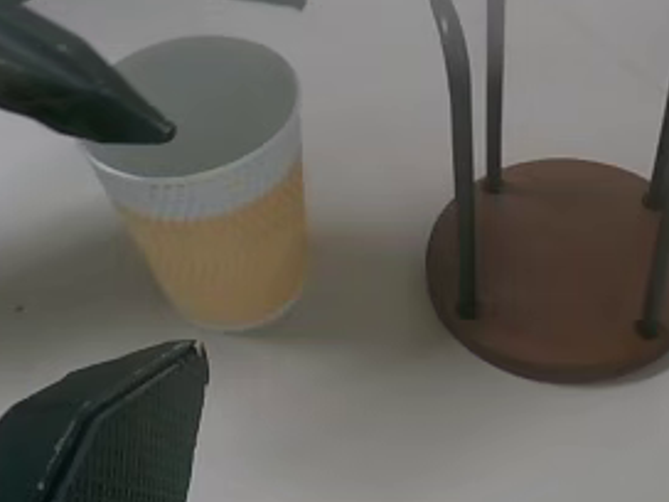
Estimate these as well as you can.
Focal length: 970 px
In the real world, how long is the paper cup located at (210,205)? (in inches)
3.9 in.
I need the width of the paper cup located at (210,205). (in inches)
2.3 in.
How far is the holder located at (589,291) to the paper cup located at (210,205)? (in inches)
5.5 in.
